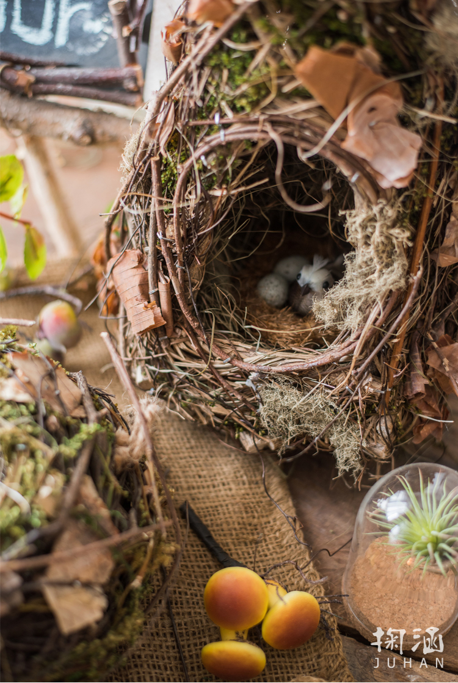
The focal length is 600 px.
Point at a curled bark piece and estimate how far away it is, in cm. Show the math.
Pixel: (364, 108)
Opposite edges: (316, 46), (410, 179)
Span in pixels = sqrt((410 - 316)^2 + (179 - 46)^2) = 163 px
True span: about 7.6 cm
Depth = focal length * true span / span in pixels = 600 * 7.6 / 163 = 28.0 cm
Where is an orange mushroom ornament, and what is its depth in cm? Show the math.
Pixel: (236, 598)
Opposite edges: (207, 584), (265, 613)
Span in pixels = sqrt((265 - 207)^2 + (613 - 584)^2) = 65 px
True span: about 3.6 cm
Depth = focal length * true span / span in pixels = 600 * 3.6 / 65 = 33.2 cm
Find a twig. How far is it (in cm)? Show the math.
Pixel: (413, 262)
Opposite edges: (387, 406), (440, 121)
Span in pixels = sqrt((440 - 387)^2 + (406 - 121)^2) = 290 px
True span: about 15.9 cm
Depth = focal length * true span / span in pixels = 600 * 15.9 / 290 = 32.9 cm
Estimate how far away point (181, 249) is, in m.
0.35
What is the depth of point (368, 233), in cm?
32.8
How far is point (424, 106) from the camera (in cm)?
29.6
